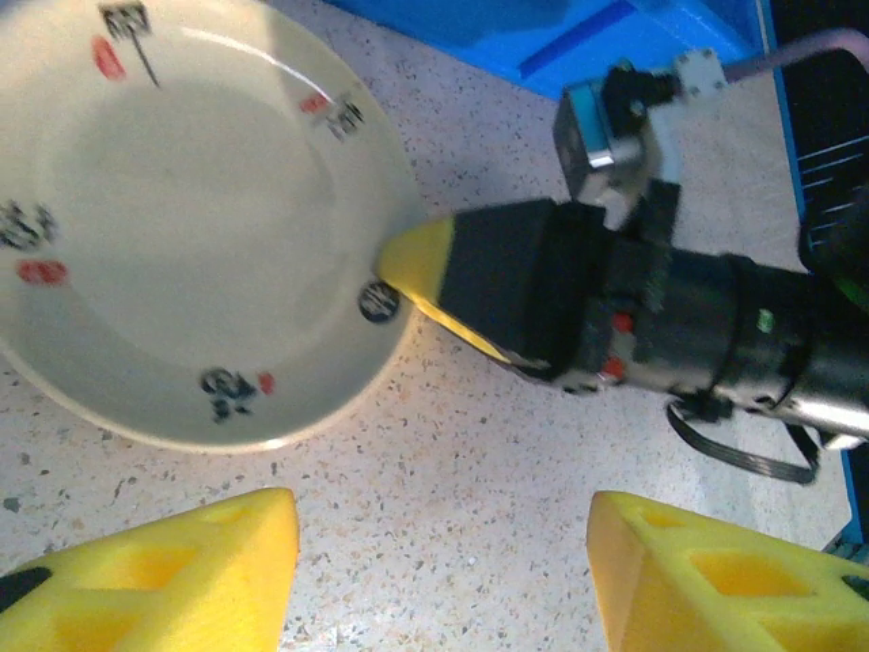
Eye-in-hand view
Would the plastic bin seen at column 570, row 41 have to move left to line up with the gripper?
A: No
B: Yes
B
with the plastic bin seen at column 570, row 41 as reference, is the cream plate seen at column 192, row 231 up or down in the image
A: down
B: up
A
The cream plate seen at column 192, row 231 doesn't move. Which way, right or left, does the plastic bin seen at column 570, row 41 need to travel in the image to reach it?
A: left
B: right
A
